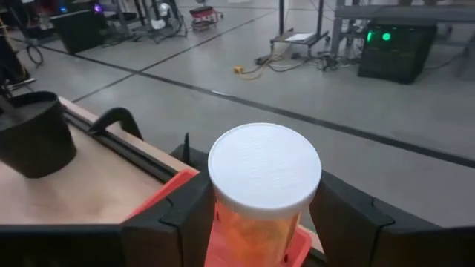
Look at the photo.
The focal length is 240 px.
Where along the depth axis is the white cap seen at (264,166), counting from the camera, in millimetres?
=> The white cap seen at (264,166) sits about 91mm away.
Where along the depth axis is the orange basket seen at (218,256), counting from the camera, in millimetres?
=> The orange basket seen at (218,256) sits about 238mm away.
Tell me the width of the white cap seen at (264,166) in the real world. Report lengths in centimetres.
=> Best guess: 4.1cm.
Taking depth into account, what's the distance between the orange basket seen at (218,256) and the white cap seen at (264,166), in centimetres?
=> About 18.5cm, straight-line.
